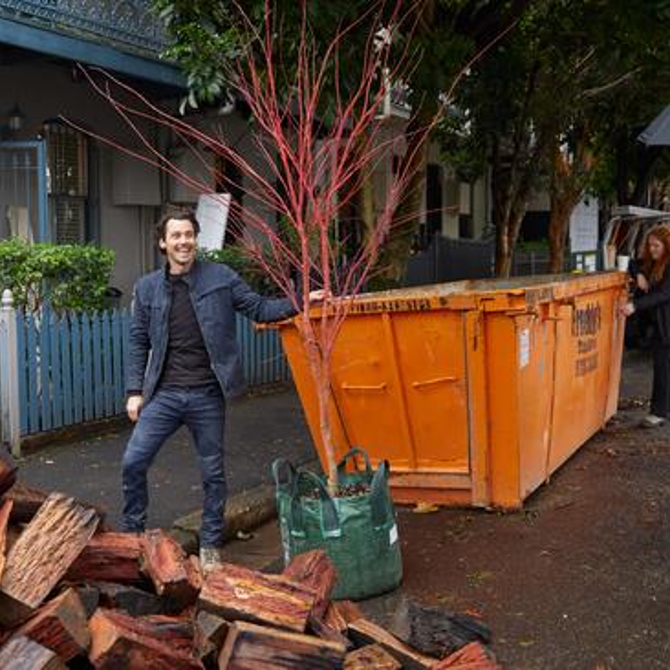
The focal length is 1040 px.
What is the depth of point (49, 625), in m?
3.02
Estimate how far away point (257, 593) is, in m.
3.46
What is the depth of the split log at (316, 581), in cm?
401.2
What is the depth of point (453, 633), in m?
3.77
